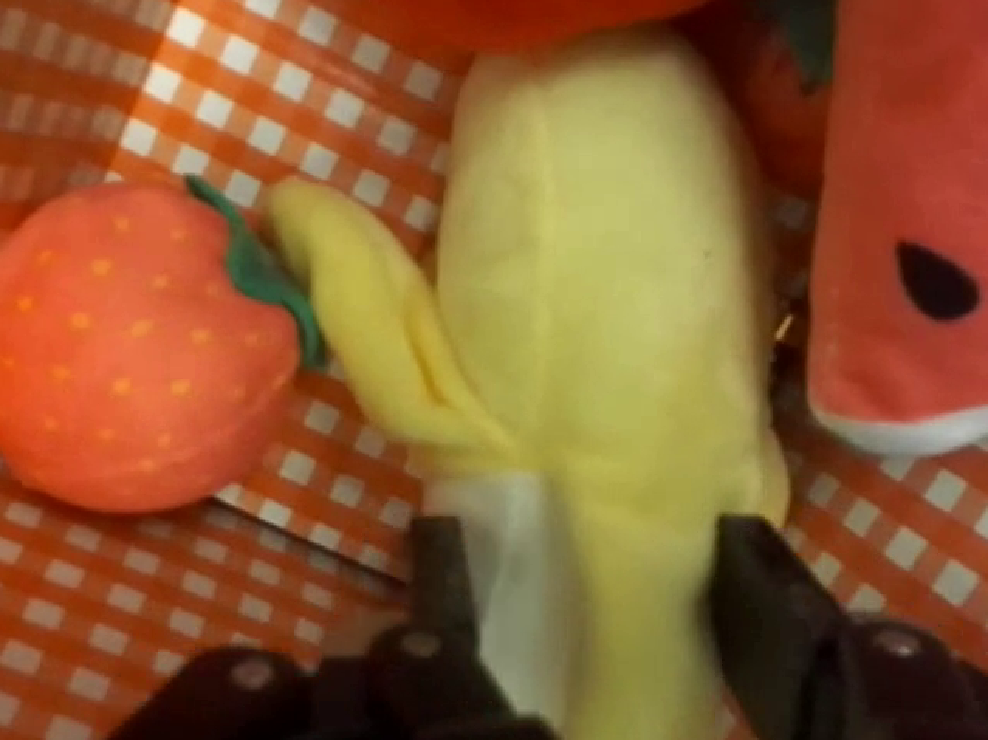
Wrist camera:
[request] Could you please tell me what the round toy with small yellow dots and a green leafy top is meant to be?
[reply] A strawberry
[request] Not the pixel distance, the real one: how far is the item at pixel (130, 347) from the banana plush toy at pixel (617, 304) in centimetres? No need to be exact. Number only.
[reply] 7
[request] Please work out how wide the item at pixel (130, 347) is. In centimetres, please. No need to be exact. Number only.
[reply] 5
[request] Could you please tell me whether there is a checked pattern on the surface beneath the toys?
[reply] Yes, the surface beneath the toys has a checked pattern.
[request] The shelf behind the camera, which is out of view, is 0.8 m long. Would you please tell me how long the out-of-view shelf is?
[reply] The out-of-view shelf is 0.8 m long.
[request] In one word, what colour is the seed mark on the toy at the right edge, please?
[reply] Black
